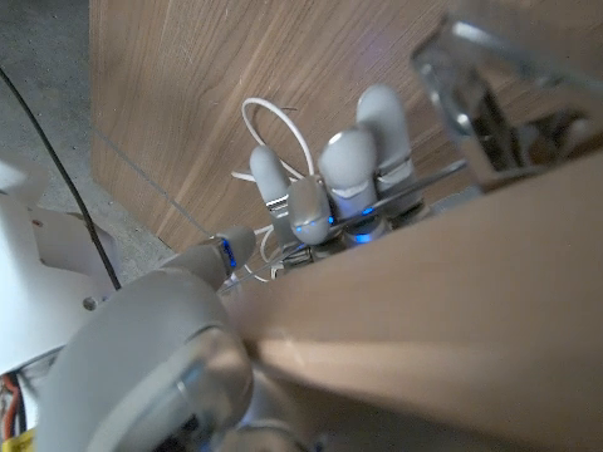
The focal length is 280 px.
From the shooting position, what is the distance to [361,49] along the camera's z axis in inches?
10.33

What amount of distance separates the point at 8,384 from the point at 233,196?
38.9 cm

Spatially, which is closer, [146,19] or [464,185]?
[464,185]

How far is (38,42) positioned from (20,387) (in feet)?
3.343

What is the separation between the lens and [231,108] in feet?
1.208

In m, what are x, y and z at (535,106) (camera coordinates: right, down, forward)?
(0.184, -0.087, 0.238)

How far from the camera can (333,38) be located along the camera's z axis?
266 mm

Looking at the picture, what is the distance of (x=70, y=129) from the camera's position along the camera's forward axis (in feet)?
2.376

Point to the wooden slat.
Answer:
(490, 313)

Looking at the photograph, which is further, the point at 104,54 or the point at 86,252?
the point at 104,54

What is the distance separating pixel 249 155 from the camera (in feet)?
1.341

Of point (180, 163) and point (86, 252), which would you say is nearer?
point (86, 252)

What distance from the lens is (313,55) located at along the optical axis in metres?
0.283

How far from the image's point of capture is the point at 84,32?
82.6 cm

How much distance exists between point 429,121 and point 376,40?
0.083 meters

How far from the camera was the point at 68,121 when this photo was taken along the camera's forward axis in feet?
2.385

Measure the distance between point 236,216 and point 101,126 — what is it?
323 mm

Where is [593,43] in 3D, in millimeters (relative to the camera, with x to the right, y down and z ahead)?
(194, -112, 204)
